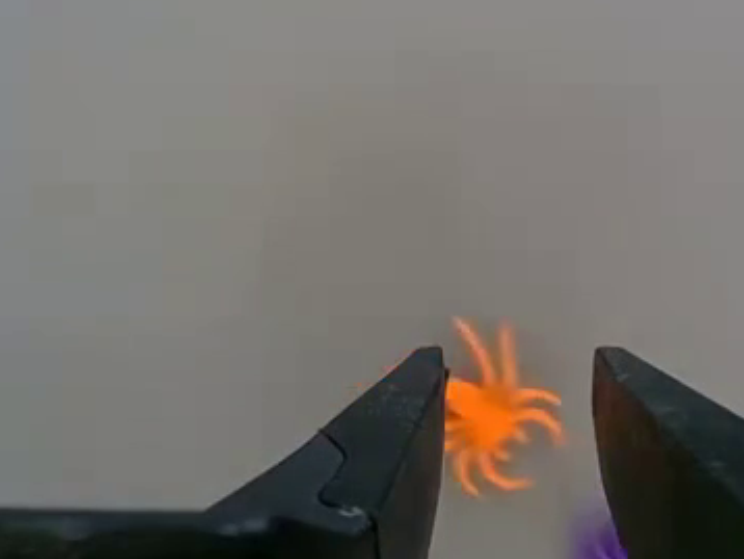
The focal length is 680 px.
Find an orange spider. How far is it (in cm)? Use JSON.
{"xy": [485, 404], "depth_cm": 12.9}
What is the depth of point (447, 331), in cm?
12.7
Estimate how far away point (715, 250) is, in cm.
13.7
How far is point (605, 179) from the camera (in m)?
0.13
